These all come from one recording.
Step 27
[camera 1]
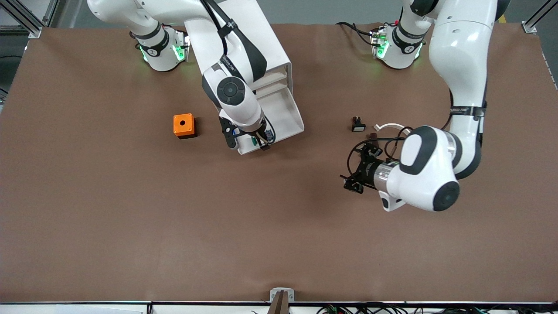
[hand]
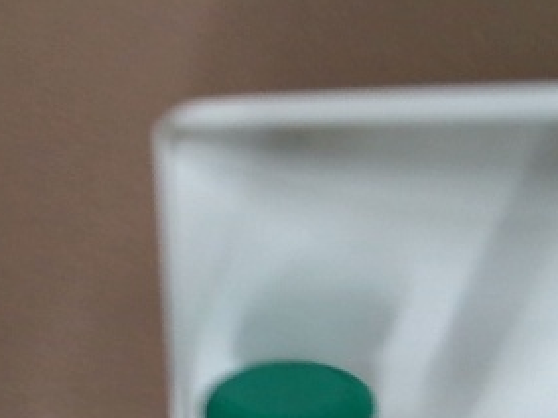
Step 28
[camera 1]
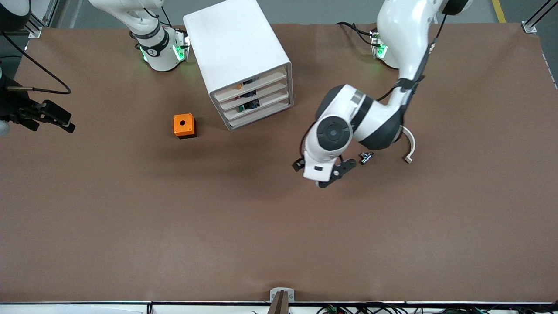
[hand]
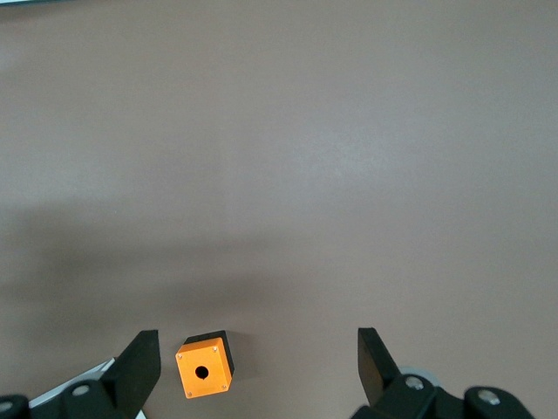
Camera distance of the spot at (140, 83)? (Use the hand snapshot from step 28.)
around 0.574 m
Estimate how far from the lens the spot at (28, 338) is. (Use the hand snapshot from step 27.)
around 0.258 m
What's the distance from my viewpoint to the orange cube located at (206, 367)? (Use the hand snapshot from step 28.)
around 0.538 m
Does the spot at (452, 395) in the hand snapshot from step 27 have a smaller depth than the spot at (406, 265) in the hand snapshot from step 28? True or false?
true
